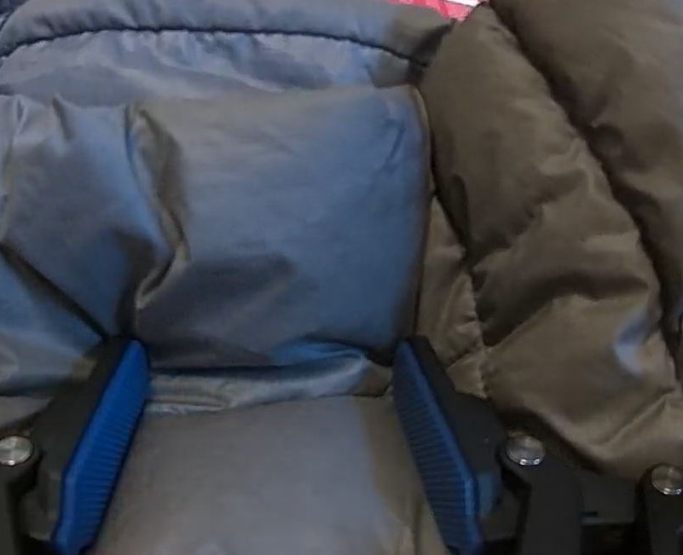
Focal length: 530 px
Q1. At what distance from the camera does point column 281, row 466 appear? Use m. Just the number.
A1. 0.101

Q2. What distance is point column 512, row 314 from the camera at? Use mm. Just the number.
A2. 124

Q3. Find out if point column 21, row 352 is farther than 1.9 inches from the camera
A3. yes

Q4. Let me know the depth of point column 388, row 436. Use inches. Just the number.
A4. 4.4

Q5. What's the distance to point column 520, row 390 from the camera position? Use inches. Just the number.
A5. 4.5

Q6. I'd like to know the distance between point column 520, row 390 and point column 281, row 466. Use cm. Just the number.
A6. 5.6

